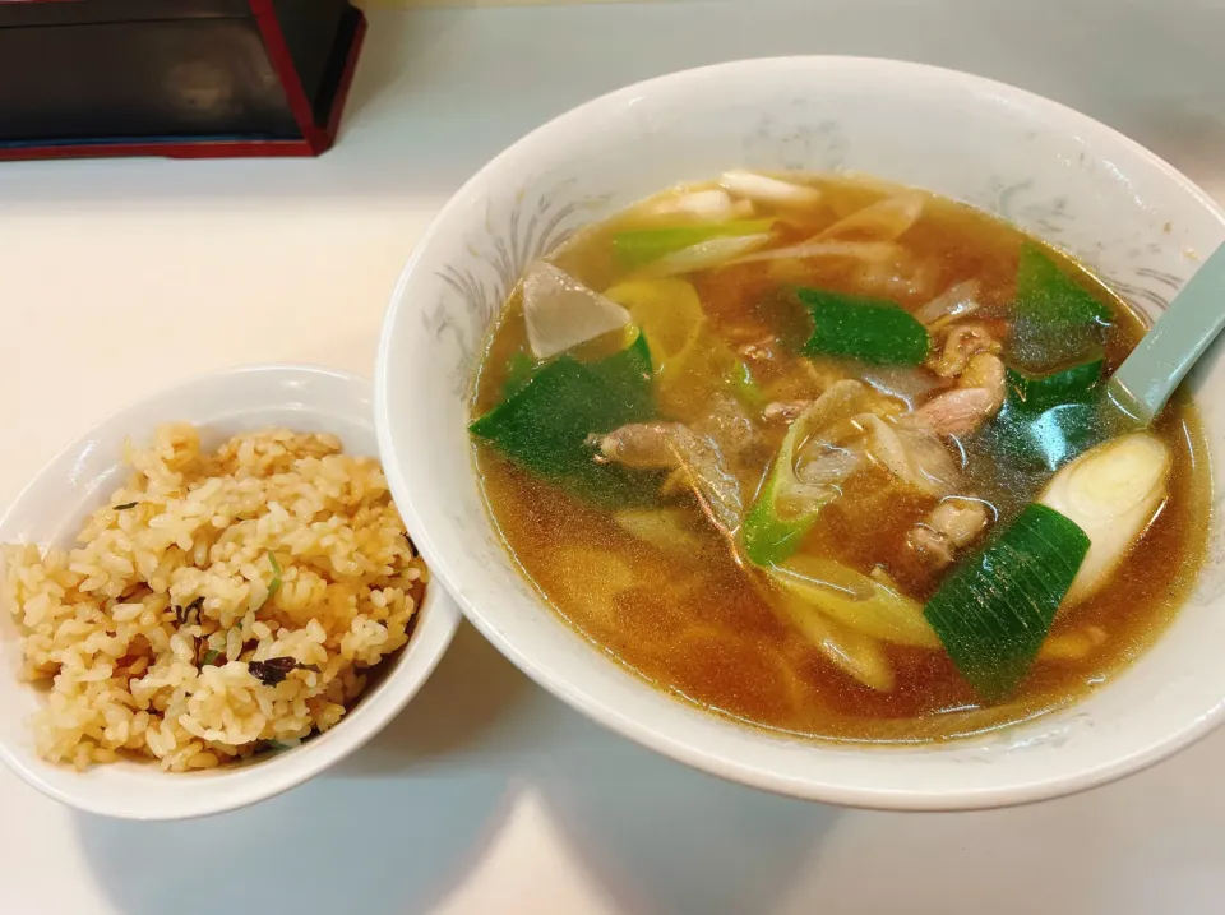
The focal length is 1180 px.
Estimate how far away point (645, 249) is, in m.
0.31
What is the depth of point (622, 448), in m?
0.28
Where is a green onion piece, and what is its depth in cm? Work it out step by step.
Location: (1008, 599)
Opposite edges: (962, 675), (1059, 514)
Size in the image = sqrt((1059 - 962)^2 + (675 - 514)^2) = 188 px
Actual size: about 4.0 cm
Distance = focal length * actual size / size in the image = 1180 * 4.0 / 188 = 25.1 cm
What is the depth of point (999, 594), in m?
0.25
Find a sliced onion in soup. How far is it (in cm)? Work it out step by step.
Location: (1110, 502)
Opposite edges: (1064, 608), (1140, 433)
Size in the image = sqrt((1140 - 1064)^2 + (608 - 433)^2) = 191 px
Actual size: about 4.2 cm
Distance = focal length * actual size / size in the image = 1180 * 4.2 / 191 = 25.9 cm
